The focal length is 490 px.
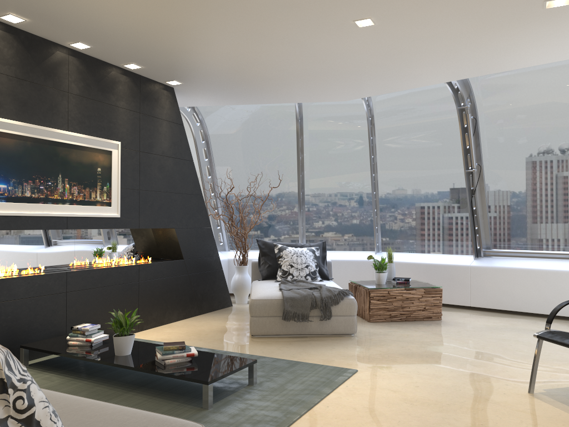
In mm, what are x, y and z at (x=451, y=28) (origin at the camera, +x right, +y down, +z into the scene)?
(1440, -1598, 4249)

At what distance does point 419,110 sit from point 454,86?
2.27 ft

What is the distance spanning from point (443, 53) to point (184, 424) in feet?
14.0

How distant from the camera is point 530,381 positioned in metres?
3.53

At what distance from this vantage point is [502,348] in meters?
4.81

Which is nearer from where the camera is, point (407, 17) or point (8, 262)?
point (407, 17)

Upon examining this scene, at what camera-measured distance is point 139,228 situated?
6.08 m

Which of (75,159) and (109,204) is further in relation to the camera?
(109,204)

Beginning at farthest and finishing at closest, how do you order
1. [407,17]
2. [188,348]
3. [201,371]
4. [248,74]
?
[248,74] → [407,17] → [188,348] → [201,371]

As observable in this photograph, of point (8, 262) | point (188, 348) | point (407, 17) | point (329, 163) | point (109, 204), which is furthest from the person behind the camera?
point (329, 163)

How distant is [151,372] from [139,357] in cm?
39

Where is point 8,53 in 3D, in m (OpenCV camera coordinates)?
(-2.34, -1.36, 4.17)

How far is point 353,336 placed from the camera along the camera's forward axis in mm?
5297

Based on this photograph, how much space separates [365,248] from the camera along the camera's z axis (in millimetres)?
8451

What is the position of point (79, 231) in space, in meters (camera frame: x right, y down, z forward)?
(-2.19, 0.19, 5.27)

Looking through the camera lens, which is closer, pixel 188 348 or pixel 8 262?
pixel 188 348

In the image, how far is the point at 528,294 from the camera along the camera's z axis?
6450 millimetres

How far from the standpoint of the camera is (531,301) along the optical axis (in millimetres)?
6422

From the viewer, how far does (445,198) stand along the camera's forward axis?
7443 mm

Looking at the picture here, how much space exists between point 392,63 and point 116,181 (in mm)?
3161

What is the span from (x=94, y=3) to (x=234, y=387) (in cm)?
309

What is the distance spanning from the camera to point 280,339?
5.15 metres

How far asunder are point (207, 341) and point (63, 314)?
142cm
